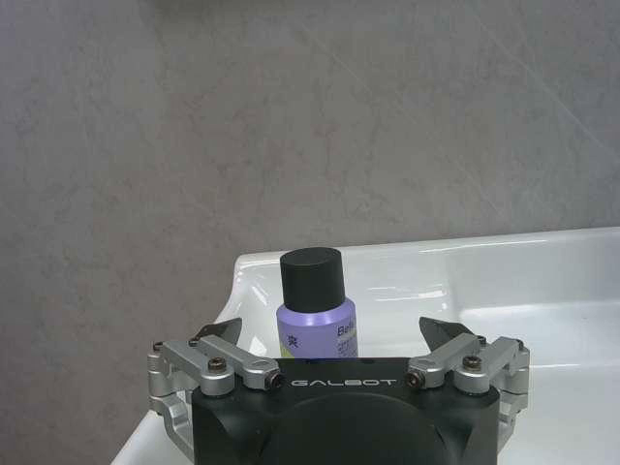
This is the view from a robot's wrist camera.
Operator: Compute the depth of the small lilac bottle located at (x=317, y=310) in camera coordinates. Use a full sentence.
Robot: The camera sees the small lilac bottle located at (x=317, y=310) at a depth of 7.9 inches.
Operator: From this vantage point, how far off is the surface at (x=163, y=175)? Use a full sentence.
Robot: Measured from the camera, the surface at (x=163, y=175) is 16.1 inches away.
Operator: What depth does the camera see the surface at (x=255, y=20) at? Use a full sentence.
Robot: The surface at (x=255, y=20) appears at a camera distance of 14.3 inches.
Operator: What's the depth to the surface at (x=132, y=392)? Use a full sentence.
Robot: Relative to the camera, the surface at (x=132, y=392) sits at a depth of 19.1 inches.
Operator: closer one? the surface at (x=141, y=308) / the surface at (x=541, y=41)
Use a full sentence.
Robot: Between the surface at (x=141, y=308) and the surface at (x=541, y=41), the one more in the foreground is the surface at (x=541, y=41).
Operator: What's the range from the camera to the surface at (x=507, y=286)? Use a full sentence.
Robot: Seen from the camera, the surface at (x=507, y=286) lies at a depth of 14.8 inches.
